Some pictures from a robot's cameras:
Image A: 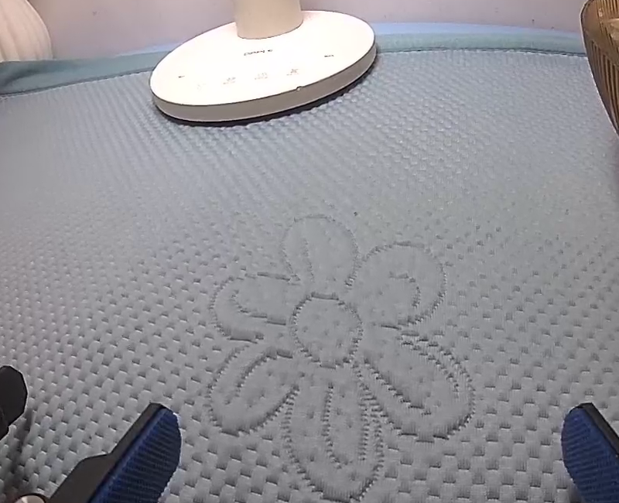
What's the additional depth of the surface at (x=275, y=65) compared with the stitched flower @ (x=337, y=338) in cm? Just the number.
12.7

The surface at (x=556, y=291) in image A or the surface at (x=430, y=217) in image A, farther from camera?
surface at (x=430, y=217) in image A

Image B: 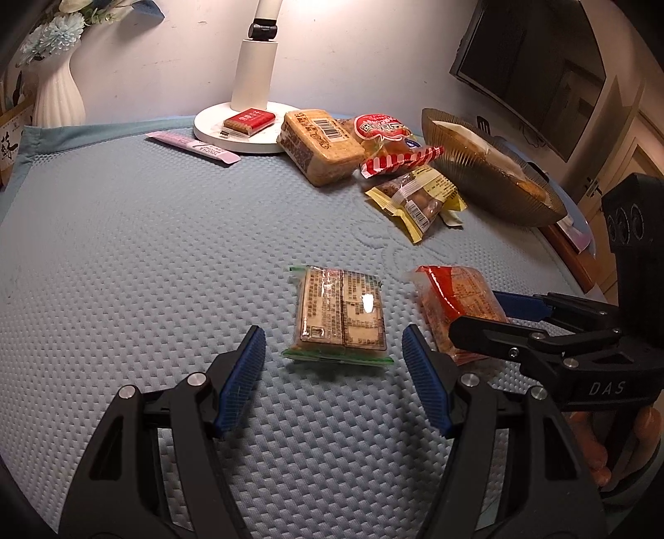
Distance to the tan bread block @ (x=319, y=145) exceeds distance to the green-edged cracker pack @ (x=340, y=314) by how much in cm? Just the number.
7.7

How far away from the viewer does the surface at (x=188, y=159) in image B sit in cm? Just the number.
20.5

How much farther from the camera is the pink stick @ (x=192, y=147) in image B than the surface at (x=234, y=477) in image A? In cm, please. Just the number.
7.8

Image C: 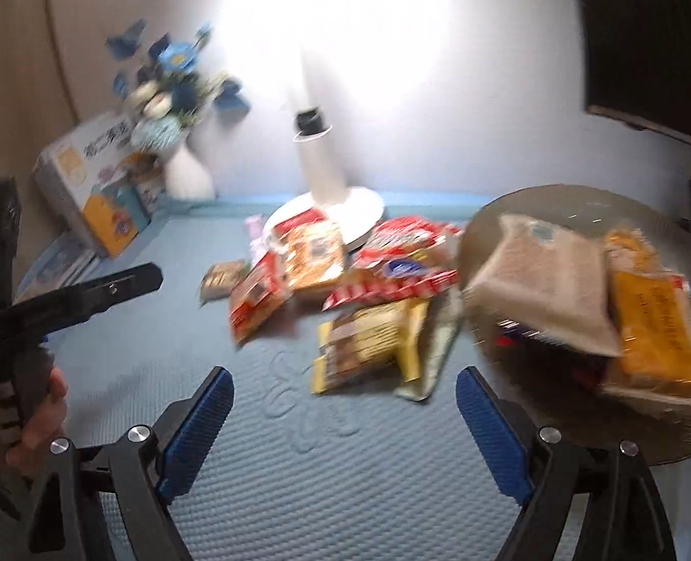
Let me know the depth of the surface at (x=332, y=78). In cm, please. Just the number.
36.0

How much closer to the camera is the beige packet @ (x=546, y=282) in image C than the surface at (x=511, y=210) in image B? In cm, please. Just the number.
8.3

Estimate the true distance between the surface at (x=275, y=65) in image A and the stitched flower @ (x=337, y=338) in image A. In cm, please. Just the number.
19.5

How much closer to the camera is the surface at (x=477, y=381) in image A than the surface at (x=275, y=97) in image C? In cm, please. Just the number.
27.2

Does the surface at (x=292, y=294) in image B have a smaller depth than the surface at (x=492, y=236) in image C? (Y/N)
Y

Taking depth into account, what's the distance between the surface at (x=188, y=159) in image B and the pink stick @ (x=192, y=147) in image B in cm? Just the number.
1.3

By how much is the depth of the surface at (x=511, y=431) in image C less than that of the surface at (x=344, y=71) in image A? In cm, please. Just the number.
19.7

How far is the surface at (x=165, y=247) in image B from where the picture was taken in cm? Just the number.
14.0

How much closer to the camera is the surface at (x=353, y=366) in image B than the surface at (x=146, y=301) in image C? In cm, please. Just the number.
23.7

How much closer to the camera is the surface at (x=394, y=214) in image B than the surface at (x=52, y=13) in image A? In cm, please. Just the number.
20.1

